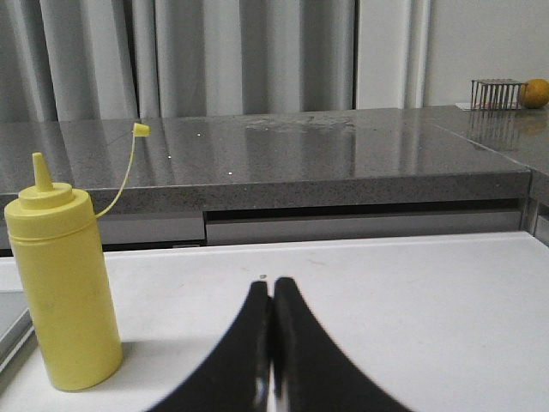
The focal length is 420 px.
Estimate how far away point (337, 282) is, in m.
0.51
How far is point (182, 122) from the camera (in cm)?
107.3
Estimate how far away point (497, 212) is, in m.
0.62
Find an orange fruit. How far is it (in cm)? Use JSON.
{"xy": [534, 94], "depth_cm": 102.6}
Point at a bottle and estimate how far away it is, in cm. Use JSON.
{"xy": [52, 222], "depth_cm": 31.3}
